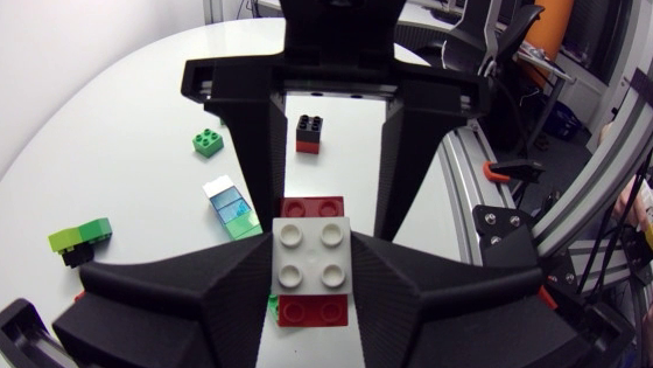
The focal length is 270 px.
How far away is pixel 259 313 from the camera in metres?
0.077

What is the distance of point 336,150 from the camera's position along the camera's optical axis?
36.6 centimetres

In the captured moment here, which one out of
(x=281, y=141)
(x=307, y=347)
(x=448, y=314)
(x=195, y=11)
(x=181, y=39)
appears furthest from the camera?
(x=195, y=11)

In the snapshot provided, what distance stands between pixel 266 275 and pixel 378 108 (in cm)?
41.1

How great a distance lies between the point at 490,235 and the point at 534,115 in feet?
5.878

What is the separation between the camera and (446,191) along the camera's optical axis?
332 millimetres

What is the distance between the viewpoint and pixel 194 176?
310mm

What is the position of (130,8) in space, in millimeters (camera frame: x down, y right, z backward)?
(-580, -654, -556)

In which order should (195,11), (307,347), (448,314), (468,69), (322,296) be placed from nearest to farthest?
1. (448,314)
2. (322,296)
3. (307,347)
4. (468,69)
5. (195,11)

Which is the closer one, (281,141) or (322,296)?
(322,296)

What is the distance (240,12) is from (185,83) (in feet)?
5.012

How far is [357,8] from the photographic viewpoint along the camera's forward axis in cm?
8.2

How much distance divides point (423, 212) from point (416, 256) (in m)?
0.262

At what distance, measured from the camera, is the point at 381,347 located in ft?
0.181

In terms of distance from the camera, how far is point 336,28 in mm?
95

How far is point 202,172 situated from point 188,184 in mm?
25

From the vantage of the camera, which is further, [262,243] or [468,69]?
[468,69]

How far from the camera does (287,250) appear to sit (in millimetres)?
101

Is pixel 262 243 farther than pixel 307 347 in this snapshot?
No

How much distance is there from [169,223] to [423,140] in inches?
10.89

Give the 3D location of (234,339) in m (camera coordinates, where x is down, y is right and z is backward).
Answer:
(0.037, -0.021, -0.052)

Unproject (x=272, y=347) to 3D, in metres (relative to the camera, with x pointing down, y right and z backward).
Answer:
(0.143, -0.044, -0.196)

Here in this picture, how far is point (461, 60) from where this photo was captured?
1.105ft
